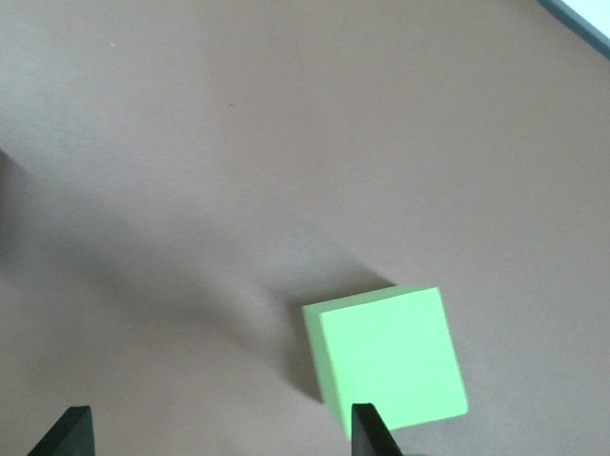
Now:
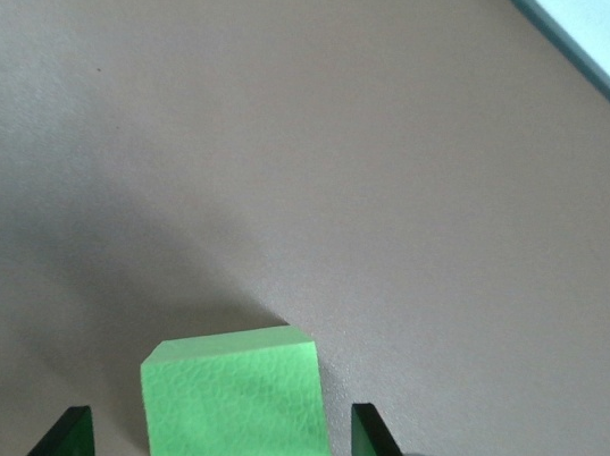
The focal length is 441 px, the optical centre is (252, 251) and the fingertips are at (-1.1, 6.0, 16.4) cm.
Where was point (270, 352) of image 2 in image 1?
[405, 297]
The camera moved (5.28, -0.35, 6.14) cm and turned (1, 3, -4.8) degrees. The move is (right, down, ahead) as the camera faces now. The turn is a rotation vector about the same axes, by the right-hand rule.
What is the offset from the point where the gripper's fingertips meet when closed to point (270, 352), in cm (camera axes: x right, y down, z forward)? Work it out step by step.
Match in image 1: (405, 297)
Lens distortion: small
Without the rotation = (405, 297) rotated by (-1, -3, 4.8) degrees = (375, 315)
Shift in x = 375 - 270 = 105 px
Pixels from centre = 375 - 252 = 123 px
Depth = (focal length · move right - pixels from centre · move ahead) / shift = (441 · 5.28 - 123 · 6.14) / 105 = (2328.48 - 755.22) / 105 = 1573.26 / 105 = 15.0 cm
Right of the camera = (x - centre x) · depth / focal length = (270 - 252) · 15.0 / 441 = 0.6 cm
Down from the camera = (y - centre y) · depth / focal length = (352 - 251) · 15.0 / 441 = 3.4 cm
From the fingertips = (right, down, depth) - fingertips = (0.6, 3.4, 15.0) - (-1.1, 6.0, 16.4) = (1.7, -2.6, -1.4) cm
Between the fingers? no
